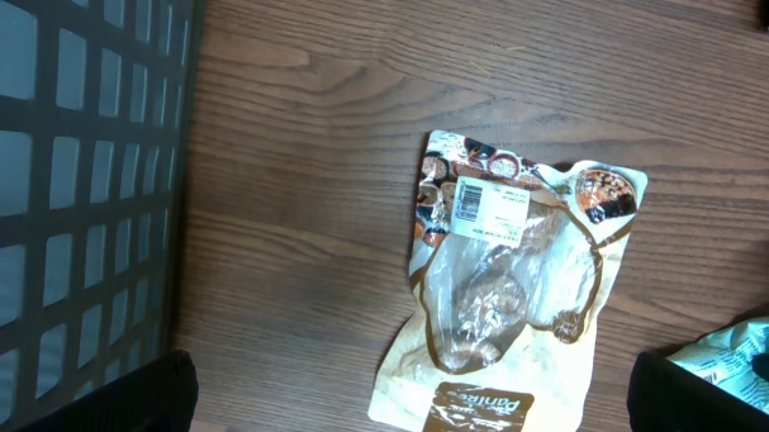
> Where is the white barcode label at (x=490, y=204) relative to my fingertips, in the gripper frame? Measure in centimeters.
right 5.6 / down 3.3 / forward 18.3
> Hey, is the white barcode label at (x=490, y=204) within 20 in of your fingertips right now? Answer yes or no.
Yes.
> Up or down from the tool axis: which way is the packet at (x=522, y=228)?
down
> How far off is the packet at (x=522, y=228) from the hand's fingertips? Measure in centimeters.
20.1
